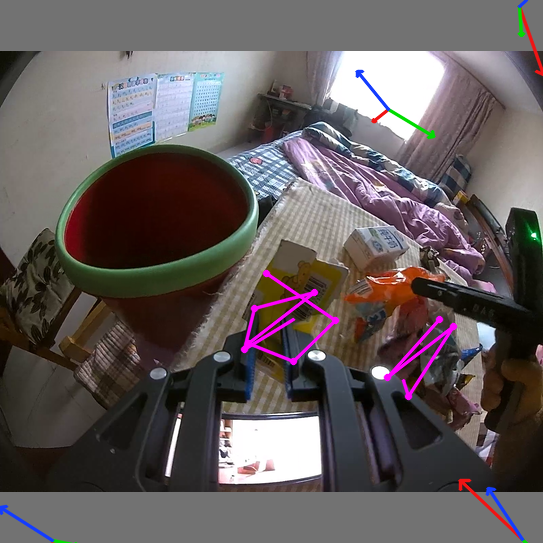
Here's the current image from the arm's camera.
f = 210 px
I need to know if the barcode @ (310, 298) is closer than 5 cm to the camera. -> No
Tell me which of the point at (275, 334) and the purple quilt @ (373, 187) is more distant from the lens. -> The purple quilt @ (373, 187)
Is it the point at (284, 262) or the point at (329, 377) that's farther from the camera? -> The point at (284, 262)
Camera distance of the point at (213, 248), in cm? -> Around 15.5 cm
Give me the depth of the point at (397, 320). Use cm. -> Around 21.9 cm
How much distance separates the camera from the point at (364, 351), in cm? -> Around 20.5 cm
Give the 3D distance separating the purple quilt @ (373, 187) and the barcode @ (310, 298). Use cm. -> Around 145.9 cm
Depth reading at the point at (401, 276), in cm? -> Around 20.3 cm
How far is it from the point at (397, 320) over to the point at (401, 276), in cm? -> Around 6.0 cm
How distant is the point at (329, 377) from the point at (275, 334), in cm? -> Around 5.0 cm
